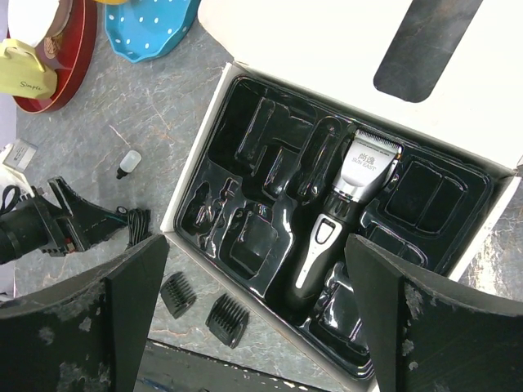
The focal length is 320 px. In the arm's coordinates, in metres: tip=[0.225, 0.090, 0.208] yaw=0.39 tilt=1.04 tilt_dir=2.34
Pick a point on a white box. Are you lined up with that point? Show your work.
White box: at (270, 33)
Spot straight below the gripper: (362, 228)
Offset right in the picture ~ -0.064 m
Offset up in the picture ~ 0.185 m
Picture right, in the arm's axes = (cos(yaw), sin(yaw)) = (cos(0.39), sin(0.39)) = (0.925, 0.380)
Picture up, in the arm's axes = (-sin(yaw), cos(yaw)) = (-0.380, 0.925)
Move = offset right * picture right + offset up * picture up = -0.064 * (0.925, 0.380) + 0.185 * (-0.380, 0.925) = (-0.130, 0.147) m
Target = tip + move = (0.225, 0.090) + (-0.130, 0.147) = (0.095, 0.237) m
Distance to move = sqrt((-0.130)**2 + 0.147**2) = 0.196 m
Lined up (within 0.02 m)? 0.196 >= 0.02, so no
